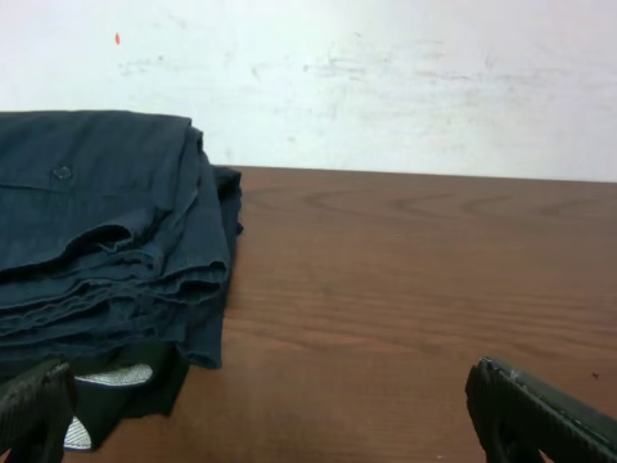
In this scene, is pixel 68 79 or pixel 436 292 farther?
pixel 68 79

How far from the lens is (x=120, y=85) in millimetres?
534

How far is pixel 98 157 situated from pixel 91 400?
0.195 meters

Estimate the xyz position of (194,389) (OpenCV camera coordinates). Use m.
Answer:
(-0.078, 0.107, 0.278)

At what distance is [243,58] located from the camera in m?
0.527

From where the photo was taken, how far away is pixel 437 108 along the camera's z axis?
22.74 inches

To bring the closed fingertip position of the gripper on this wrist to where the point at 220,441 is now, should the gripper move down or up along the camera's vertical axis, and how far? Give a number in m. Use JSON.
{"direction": "down", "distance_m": 0.094}

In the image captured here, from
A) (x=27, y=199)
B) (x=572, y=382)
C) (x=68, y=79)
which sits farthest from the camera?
(x=68, y=79)

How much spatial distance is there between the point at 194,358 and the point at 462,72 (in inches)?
19.07

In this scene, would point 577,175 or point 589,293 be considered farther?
point 577,175

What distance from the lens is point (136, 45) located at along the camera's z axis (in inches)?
20.11

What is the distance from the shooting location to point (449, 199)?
56.1 cm

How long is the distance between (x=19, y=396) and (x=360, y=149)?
0.566 m

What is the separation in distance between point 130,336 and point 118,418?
4.9cm

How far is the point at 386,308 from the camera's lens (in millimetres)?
370

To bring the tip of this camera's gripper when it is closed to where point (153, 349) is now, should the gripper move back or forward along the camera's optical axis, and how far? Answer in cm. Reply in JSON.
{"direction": "forward", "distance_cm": 15.6}

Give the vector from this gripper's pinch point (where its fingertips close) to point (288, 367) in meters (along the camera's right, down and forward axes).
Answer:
(-0.006, 0.065, 0.208)

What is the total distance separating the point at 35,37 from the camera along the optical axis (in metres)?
0.497

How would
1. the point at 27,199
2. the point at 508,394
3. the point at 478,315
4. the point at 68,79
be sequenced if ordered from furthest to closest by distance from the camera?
the point at 68,79, the point at 478,315, the point at 27,199, the point at 508,394

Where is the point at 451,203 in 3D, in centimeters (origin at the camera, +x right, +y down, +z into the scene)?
(18.3, -3.6, 55.4)

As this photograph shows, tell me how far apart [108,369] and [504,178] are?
59.4 cm

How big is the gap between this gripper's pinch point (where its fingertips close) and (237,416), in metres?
0.194

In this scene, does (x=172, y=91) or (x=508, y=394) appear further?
(x=172, y=91)

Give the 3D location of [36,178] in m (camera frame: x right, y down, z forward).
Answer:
(-0.208, -0.041, 0.301)

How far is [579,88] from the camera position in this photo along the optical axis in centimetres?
57.5

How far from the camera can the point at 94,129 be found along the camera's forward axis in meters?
0.352

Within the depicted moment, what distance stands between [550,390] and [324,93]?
52.5 cm
